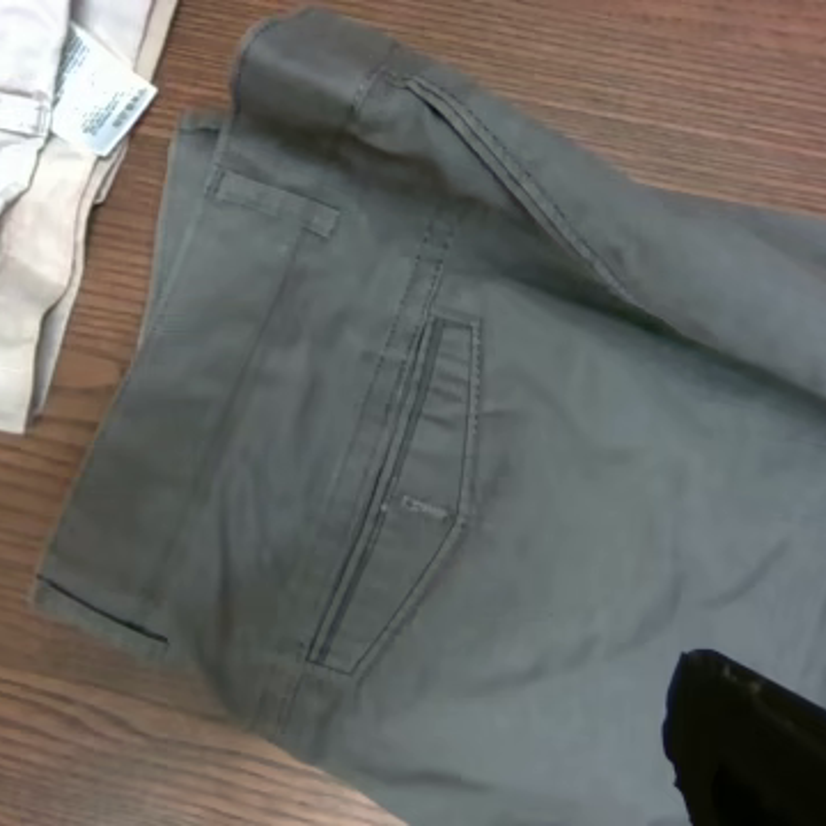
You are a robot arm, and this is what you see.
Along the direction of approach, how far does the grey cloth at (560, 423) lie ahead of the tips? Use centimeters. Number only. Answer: 17.9
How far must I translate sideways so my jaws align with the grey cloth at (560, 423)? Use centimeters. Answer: 9.2 right
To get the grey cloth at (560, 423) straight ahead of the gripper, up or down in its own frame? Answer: down
